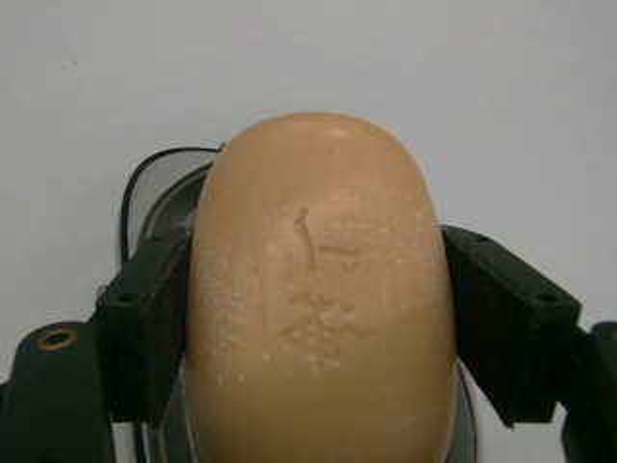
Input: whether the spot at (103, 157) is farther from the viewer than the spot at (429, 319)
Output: yes
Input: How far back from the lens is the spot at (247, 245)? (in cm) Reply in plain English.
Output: Somewhere near 8 centimetres.
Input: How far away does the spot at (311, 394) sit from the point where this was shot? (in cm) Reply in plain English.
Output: Its depth is about 7 centimetres.
